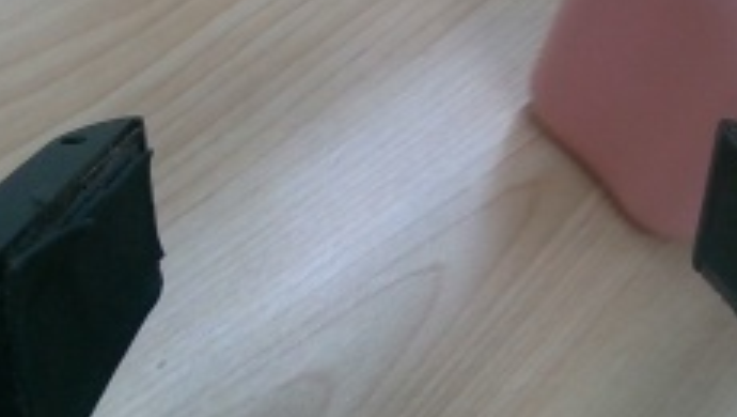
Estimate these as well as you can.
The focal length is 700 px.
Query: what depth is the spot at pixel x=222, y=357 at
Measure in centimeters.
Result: Maybe 16.5 cm.
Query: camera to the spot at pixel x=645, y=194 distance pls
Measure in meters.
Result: The spot at pixel x=645, y=194 sits about 0.178 m away.
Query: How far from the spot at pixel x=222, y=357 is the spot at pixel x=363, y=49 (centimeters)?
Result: It's about 10.2 cm.
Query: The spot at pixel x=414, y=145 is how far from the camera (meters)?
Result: It's 0.198 m away.
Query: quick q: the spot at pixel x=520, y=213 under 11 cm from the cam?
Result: no
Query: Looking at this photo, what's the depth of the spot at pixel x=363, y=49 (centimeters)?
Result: I'd estimate 21.3 cm.
